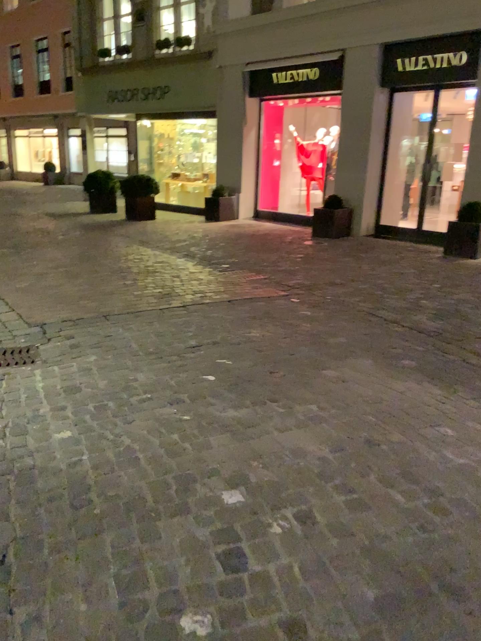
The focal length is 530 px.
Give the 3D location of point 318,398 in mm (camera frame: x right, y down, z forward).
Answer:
(438, 472, 2959)

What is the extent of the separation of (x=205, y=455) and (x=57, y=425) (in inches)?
30.9

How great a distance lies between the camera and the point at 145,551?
179 centimetres

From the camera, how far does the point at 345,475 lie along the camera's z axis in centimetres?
222

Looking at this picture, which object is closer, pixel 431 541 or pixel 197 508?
pixel 431 541

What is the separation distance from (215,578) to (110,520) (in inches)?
18.9

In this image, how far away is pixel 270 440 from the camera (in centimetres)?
249

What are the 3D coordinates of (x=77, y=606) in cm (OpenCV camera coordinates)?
(-48, 86, 157)

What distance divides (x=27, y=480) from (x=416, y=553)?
1.51 m

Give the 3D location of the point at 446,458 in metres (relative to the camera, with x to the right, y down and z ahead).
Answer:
(0.93, 0.66, 2.40)

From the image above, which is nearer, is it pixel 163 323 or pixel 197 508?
pixel 197 508

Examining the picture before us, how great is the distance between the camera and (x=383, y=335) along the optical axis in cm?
414

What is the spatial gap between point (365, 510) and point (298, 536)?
1.00 ft

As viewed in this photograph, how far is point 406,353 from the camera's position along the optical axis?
12.4 ft

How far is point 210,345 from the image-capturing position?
3.74 metres

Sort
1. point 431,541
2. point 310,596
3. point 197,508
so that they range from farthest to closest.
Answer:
point 197,508 > point 431,541 > point 310,596

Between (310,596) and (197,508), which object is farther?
(197,508)

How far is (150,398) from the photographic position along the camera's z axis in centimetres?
291

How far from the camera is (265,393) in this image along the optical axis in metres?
3.00

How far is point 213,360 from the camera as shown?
3.46 metres

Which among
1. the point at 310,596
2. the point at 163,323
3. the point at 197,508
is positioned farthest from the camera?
the point at 163,323

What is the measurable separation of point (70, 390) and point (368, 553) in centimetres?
187

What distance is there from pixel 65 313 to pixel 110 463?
238 centimetres
